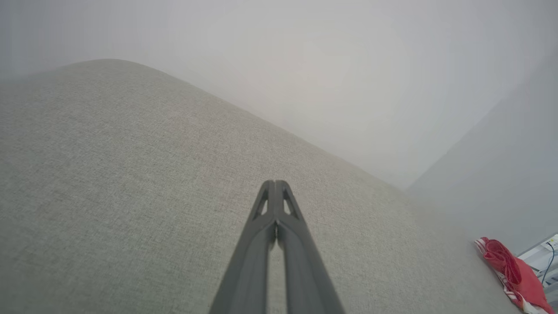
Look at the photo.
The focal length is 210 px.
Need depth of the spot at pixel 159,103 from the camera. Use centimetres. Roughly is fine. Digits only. 32
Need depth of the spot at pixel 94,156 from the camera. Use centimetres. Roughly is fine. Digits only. 21
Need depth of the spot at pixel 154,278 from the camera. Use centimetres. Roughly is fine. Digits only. 16
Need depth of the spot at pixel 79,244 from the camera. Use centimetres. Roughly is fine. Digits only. 15
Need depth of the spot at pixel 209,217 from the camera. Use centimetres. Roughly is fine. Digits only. 21
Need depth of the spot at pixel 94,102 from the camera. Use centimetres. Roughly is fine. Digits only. 26
